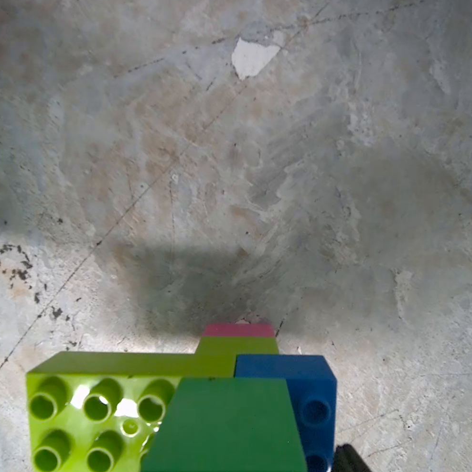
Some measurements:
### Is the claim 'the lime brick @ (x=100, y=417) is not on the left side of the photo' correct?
no

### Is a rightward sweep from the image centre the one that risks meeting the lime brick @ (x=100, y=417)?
no

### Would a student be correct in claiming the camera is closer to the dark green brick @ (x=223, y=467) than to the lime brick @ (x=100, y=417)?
yes

